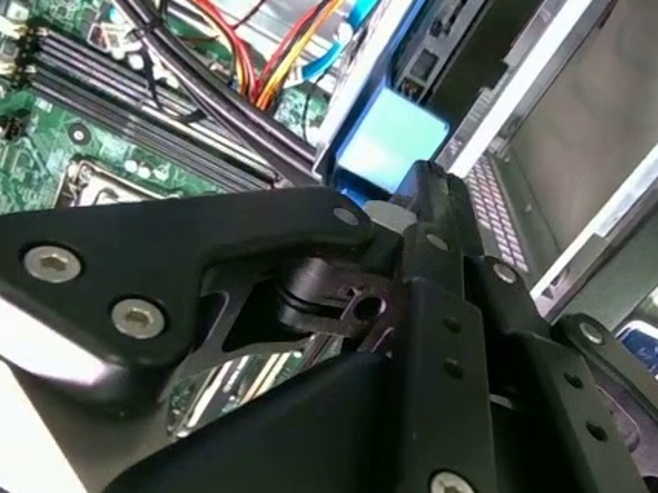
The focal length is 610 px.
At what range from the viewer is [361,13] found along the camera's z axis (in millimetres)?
230

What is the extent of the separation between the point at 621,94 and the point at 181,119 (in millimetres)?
209

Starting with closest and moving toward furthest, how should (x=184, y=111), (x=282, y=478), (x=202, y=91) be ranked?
(x=282, y=478) < (x=202, y=91) < (x=184, y=111)

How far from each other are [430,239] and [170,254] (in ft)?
0.18

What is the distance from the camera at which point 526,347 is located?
98 mm

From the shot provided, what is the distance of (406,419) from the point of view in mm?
71

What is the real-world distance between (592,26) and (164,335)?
0.29 meters

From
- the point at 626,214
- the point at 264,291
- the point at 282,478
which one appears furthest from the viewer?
the point at 626,214

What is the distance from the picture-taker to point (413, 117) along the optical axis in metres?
0.17

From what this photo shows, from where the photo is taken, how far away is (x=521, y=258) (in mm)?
223

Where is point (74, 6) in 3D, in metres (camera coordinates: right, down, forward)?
(-0.119, -0.113, 0.297)

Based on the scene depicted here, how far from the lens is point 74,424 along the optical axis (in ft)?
0.23

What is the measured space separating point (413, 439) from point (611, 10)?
27.2 centimetres

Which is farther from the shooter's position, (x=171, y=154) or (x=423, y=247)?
(x=171, y=154)

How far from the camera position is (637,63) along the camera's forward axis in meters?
0.23

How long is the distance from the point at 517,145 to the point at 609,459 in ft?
0.84

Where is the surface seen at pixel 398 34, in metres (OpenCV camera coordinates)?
(0.019, -0.058, 0.165)

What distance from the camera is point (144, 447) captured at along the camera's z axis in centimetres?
7.3

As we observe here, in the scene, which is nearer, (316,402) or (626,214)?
(316,402)

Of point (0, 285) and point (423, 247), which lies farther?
point (423, 247)

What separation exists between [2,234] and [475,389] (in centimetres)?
6.2

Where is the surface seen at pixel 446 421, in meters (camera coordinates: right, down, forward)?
(0.014, 0.021, 0.073)

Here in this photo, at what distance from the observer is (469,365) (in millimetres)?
85
